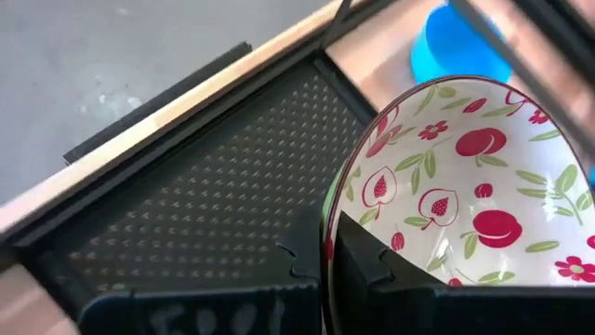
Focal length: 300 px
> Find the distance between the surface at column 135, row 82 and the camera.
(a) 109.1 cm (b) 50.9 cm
a
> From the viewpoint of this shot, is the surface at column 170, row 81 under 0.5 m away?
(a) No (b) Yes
a
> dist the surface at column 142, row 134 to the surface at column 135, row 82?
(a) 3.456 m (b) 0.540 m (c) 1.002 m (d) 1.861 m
c
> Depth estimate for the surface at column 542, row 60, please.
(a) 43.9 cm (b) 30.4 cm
a
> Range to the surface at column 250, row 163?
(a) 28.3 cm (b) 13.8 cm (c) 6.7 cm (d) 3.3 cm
a
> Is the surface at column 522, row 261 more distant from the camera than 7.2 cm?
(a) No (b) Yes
b
